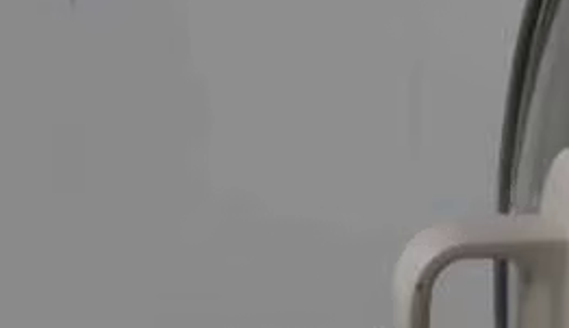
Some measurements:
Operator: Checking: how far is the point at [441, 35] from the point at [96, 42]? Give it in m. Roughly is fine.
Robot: 0.22 metres
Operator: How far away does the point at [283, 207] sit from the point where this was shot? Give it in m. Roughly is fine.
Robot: 0.48 metres
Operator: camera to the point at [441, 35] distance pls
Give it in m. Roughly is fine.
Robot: 0.46 metres
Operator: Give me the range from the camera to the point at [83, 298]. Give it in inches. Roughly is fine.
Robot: 20 inches
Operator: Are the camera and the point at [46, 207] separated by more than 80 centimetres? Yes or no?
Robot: No
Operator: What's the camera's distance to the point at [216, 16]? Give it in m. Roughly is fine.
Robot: 0.47 metres
